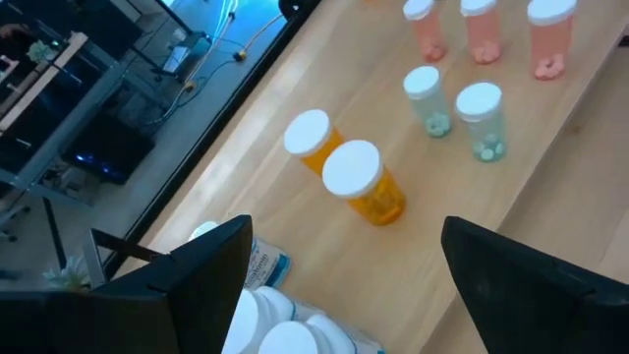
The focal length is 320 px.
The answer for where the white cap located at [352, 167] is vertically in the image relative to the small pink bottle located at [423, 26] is down.
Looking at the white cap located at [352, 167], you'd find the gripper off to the left in this shot.
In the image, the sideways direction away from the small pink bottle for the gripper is left.
